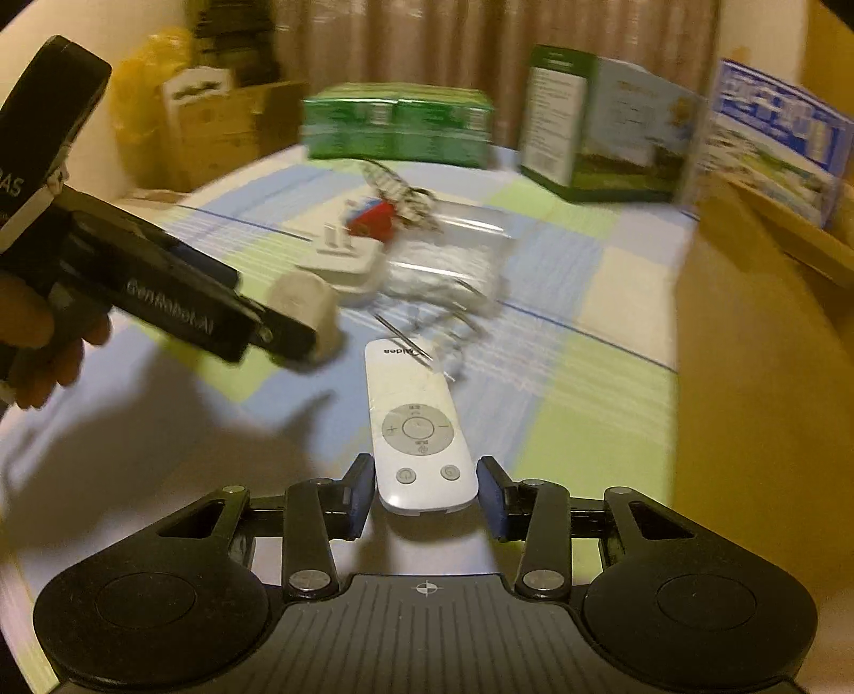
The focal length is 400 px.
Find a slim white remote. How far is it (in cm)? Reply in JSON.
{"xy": [425, 468], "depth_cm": 13.5}
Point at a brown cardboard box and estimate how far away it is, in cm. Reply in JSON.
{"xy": [227, 131], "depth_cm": 93.4}
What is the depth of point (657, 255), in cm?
37.4
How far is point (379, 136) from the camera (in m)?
0.478
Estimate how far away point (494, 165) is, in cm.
52.9
